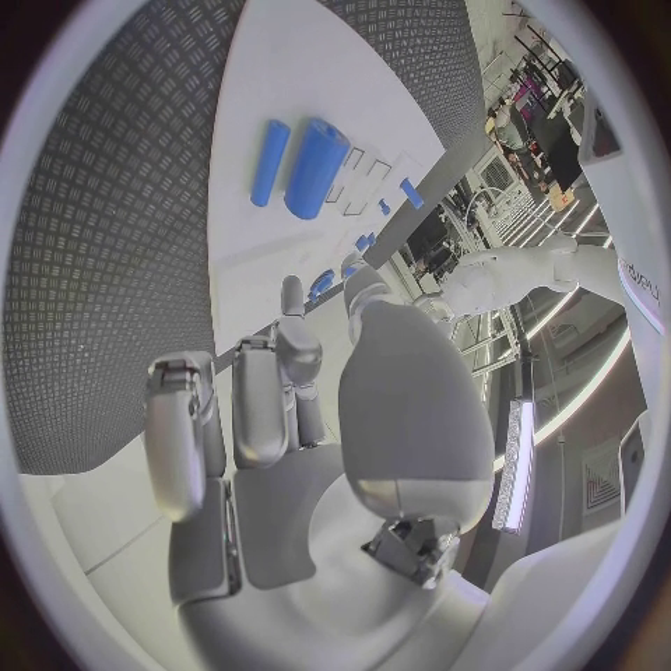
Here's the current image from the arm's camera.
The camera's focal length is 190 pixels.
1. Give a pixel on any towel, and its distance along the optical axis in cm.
I don't see the towel anywhere in the frame.
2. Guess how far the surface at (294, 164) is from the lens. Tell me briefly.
It's roughly 12.6 cm from the lens.
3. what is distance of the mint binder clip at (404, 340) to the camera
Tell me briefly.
No mint binder clip in view, so I can't say.
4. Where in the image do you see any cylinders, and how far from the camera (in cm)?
(316, 167), 11.4 cm
